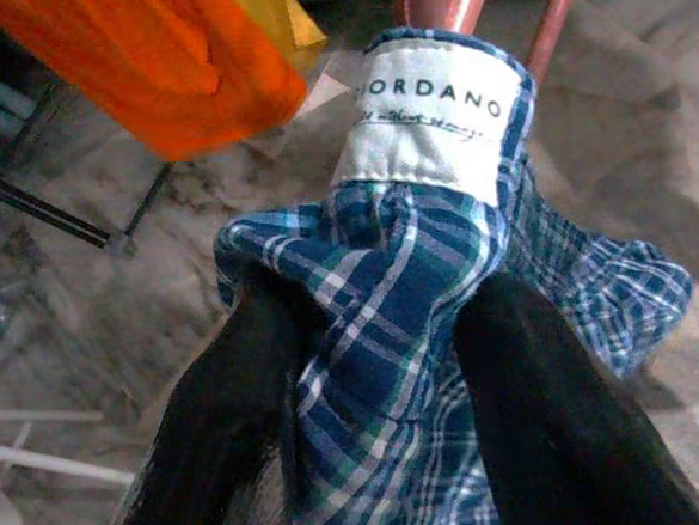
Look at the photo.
At what distance from the camera does the white label at (428,123) appear?
I'd estimate 7.9 cm.

Guess how far the spot at pixel (71,444) is from the lens.
Somewhere near 99.0 cm.

What depth does the camera see the spot at pixel (90,238) at?
I'd estimate 104.9 cm.

Depth estimate for the spot at pixel (86,365), please.
105.9 cm or so.

What's the straight distance from the spot at pixel (233,158) over to the white label at (428,123)?
Around 109.1 cm, point to point.

The spot at pixel (71,495) or the spot at pixel (371,337): which one is farther away from the camera?
That would be the spot at pixel (71,495).

I need the actual distance from the spot at pixel (71,495) to the spot at pixel (71,444), not the on-screen one.
About 10.0 cm.

